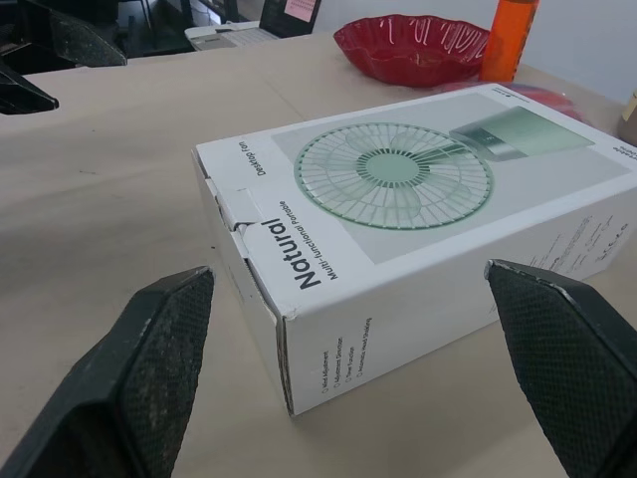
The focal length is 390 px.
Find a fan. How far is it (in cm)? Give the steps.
Position in the image: (379, 174)
Opposite edges: (295, 166), (492, 186)
Apparent size = sqrt((492 - 295)**2 + (186 - 166)**2) = 198 px
True size ~ 11.1 cm
Distance = focal length * true size / apparent size = 390 * 11.1 / 198 = 21.9 cm
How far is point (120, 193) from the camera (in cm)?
35.0
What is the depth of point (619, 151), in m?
0.231
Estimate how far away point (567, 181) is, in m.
0.211
